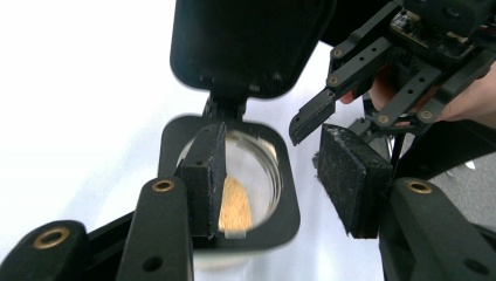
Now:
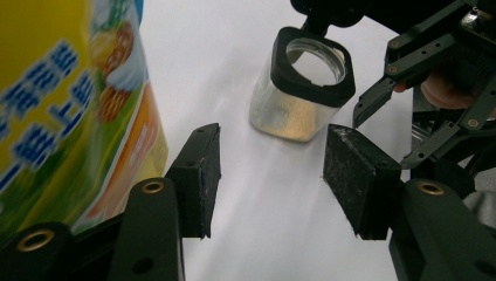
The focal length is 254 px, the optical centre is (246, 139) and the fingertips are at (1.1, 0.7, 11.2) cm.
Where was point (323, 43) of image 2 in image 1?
[243, 133]
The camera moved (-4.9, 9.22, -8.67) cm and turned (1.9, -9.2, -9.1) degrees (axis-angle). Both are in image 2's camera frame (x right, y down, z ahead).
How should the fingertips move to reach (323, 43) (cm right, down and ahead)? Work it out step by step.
In image 1: (243, 133)
Lens distortion: small
Corrected for the turn = (243, 133) rotated by (-1.9, 9.2, 9.1) degrees = (284, 144)
Parallax in y = 144 - 43 = 101 px
Pixels from centre = 144 - 139 = 5 px
Depth = (focal length × move down - pixels from centre × move ahead) / parallax = (254 × 9.22 - 5 × (-8.67)) / 101 = (2341.88 - (-43.35)) / 101 = 2385.23 / 101 = 23.6 cm
Right of the camera = (x - centre x) × depth / focal length = (323 - 246) × 23.6 / 254 = 7.2 cm
Down from the camera = (y - centre y) × depth / focal length = (43 - 139) × 23.6 / 254 = -8.9 cm
Offset = (right, down, depth) - fingertips = (7.2, -8.9, 23.6) - (1.1, 0.7, 11.2) = (6.1, -9.6, 12.4) cm
Between the fingers? no
